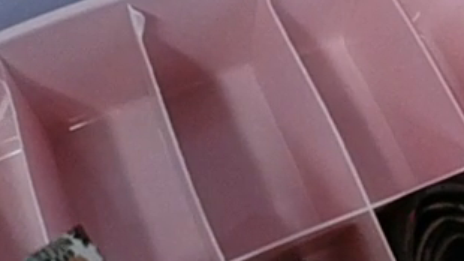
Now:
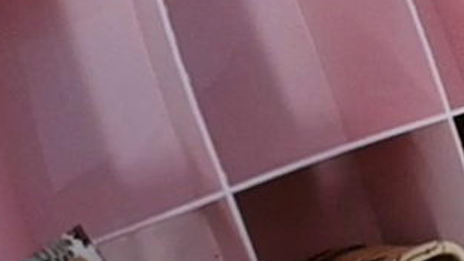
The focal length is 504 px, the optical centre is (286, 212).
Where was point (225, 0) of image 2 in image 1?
[233, 145]
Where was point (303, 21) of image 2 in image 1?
[290, 155]
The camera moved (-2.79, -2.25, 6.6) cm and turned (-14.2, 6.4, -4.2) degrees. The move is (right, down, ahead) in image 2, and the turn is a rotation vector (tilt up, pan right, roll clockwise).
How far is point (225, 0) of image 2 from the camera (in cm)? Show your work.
In image 1: (233, 145)
Lens distortion: too large to triangulate
Estimated depth ≈ 17.2 cm
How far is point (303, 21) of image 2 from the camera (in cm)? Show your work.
In image 1: (290, 155)
Lens distortion: too large to triangulate
Estimated depth ≈ 17.9 cm
